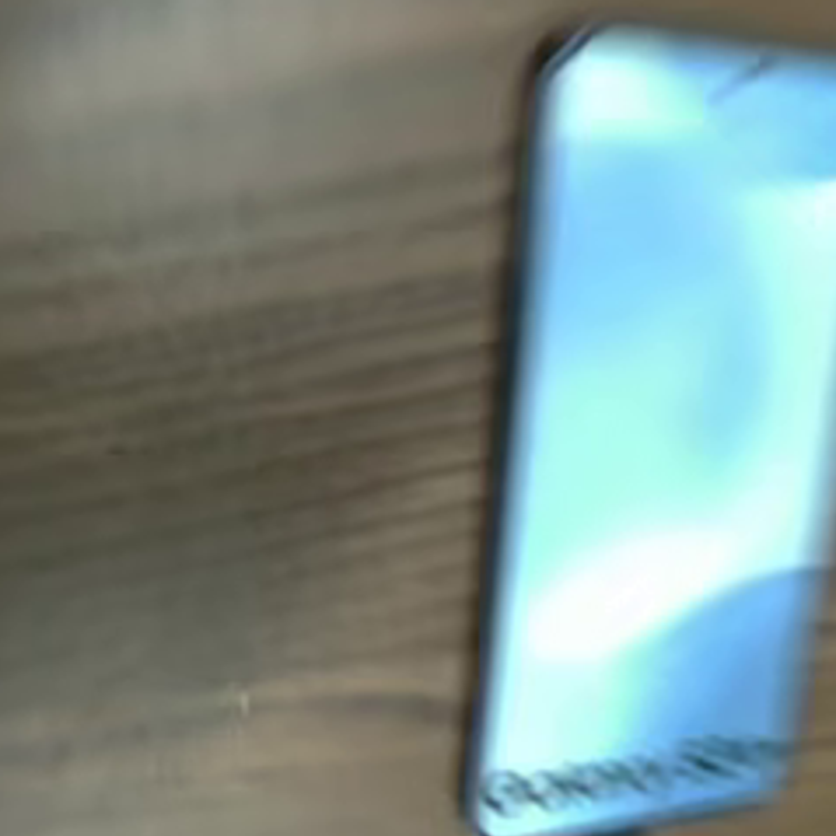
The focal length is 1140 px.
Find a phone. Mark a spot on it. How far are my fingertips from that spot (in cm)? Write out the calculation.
Where the fingertips would meet: pixel (471, 817), depth ~ 9.5 cm
Phone: pixel (715, 148), depth ~ 19.8 cm
Forward = object depth - fingertip depth = 19.8 - 9.5 = 10.3 cm
Right of the fingertips ~ 4.1 cm
Down from the fingertips ~ -8.0 cm
Straight-line distance = sqrt(forward**2 + right**2 + down**2) = sqrt(10.3**2 + 4.1**2 + (-8.0)**2) = 13.7 cm
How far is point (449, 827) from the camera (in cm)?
22.8
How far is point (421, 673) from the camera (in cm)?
21.5
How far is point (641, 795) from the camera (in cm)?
23.7
